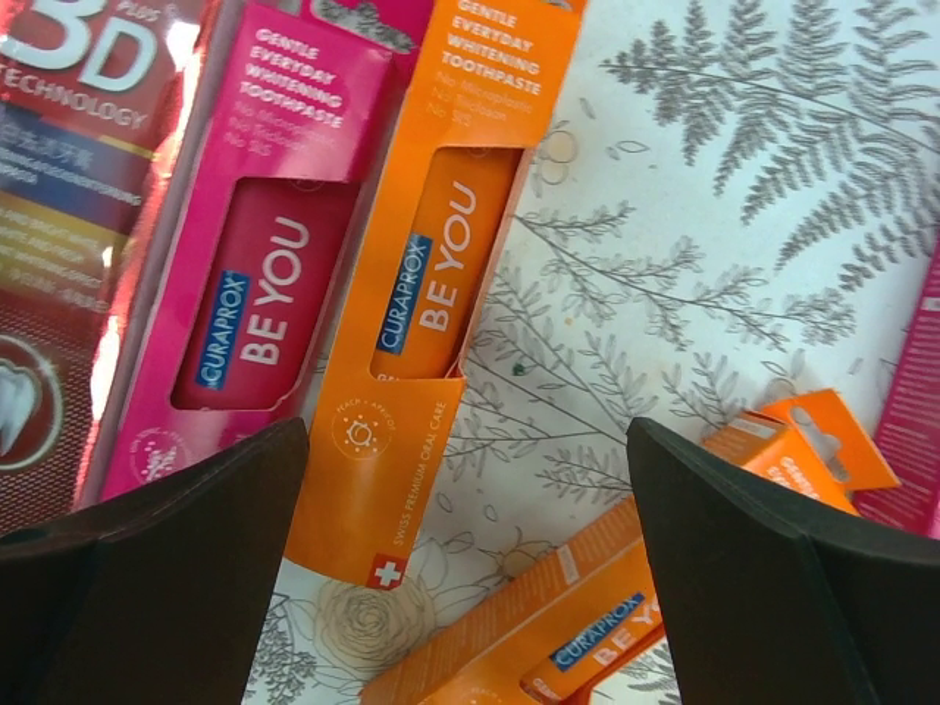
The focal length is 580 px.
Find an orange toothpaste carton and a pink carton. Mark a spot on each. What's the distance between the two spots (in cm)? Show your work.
Orange toothpaste carton: at (765, 441), depth ≈ 15.7 cm
Pink carton: at (279, 191), depth ≈ 15.1 cm
Gap across the image ≈ 14.7 cm
Depth gap = 15.7 − 15.1 = 0.6 cm
Straight-line distance = √(gap across the image² + depth gap²) = √(14.7² + 0.6²) = 14.7 cm
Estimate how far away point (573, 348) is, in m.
0.183
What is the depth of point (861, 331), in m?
0.182
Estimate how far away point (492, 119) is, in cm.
14.0
